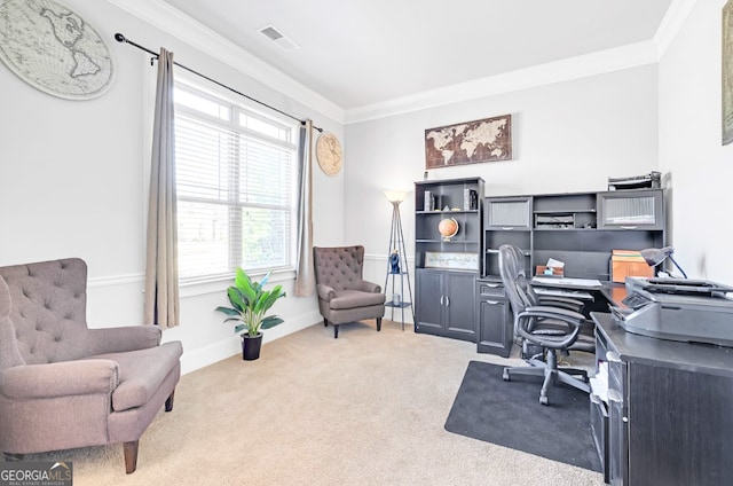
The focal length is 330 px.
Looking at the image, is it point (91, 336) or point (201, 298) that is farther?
point (201, 298)

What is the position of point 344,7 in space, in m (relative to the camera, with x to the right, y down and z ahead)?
(-0.18, -1.89, 2.66)

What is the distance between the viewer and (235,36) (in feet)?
10.1

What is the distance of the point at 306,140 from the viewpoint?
161 inches

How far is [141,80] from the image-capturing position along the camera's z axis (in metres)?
2.62

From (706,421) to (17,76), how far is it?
149 inches

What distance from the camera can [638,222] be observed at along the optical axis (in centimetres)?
296

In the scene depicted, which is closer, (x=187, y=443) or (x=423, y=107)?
(x=187, y=443)

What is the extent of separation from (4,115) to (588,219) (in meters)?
4.70

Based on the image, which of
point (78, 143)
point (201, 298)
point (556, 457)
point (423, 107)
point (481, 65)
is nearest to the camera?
point (556, 457)

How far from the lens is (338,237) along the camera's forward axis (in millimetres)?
4895

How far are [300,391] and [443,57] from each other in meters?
3.44

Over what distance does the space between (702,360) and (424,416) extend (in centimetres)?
149

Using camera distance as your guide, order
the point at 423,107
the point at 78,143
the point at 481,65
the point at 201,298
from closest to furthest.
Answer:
the point at 78,143 → the point at 201,298 → the point at 481,65 → the point at 423,107

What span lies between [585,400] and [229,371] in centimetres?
282

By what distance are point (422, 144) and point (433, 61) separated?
3.59 feet

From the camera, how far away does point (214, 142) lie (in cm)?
319

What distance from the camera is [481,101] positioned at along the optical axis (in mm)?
3992

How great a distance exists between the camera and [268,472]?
167 cm

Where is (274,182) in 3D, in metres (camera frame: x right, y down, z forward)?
(-1.08, -0.70, 3.87)

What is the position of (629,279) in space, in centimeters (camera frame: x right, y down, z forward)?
(158, 22, 199)

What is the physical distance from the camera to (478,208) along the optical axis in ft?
12.4

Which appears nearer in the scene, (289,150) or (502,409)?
(502,409)
